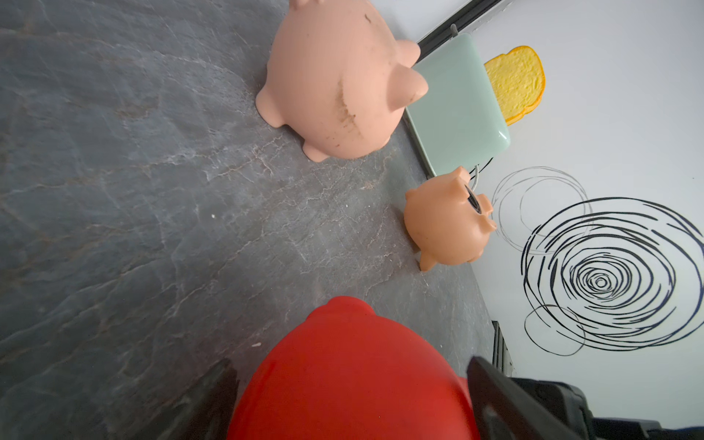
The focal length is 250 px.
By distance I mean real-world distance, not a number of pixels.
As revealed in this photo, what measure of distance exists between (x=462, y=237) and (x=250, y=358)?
0.26 meters

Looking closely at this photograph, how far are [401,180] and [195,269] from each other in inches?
13.51

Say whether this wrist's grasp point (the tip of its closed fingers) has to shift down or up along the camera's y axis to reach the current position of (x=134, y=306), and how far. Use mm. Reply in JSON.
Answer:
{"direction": "up", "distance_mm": 18}

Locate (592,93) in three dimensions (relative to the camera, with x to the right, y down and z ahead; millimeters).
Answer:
(523, -261, 529)

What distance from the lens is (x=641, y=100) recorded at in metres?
0.50

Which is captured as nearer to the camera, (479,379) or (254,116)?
(479,379)

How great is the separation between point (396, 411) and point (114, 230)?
12.8cm

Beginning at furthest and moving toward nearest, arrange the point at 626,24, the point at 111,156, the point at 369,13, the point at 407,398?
the point at 626,24 → the point at 369,13 → the point at 111,156 → the point at 407,398

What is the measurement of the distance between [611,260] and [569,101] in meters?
0.34

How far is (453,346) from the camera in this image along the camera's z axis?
370 millimetres

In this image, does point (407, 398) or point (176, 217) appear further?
point (176, 217)

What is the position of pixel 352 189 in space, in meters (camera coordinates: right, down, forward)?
(0.003, -0.034, 0.274)

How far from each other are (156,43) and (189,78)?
0.02m

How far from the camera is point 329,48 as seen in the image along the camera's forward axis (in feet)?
0.51

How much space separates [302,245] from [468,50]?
46.1cm

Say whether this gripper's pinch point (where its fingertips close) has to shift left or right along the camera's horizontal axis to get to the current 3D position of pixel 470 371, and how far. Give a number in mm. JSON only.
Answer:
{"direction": "right", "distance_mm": 44}

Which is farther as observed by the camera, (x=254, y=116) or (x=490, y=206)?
(x=490, y=206)

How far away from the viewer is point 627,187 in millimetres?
519

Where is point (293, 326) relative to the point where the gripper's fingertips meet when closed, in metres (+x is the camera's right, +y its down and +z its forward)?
(-0.037, 0.013, 0.064)

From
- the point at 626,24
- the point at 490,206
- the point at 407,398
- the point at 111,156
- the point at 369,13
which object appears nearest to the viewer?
the point at 407,398

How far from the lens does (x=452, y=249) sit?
31.3cm

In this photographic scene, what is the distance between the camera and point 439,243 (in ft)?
1.04

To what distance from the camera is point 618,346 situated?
0.56 m

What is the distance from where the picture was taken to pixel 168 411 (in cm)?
6.6

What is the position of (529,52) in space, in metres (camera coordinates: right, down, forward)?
(0.312, -0.277, 0.426)

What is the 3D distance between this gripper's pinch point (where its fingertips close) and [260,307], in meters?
0.07

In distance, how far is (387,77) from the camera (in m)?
0.17
